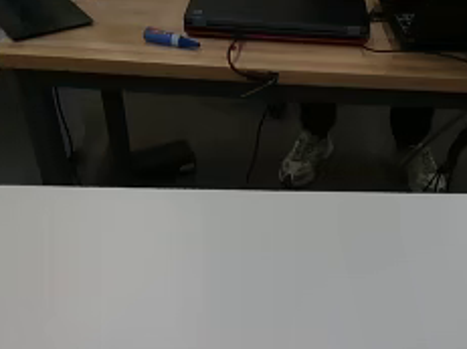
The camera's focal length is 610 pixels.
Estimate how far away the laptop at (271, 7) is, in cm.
122.7
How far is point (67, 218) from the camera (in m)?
0.65
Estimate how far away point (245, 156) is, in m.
2.19
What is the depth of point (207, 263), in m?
0.61
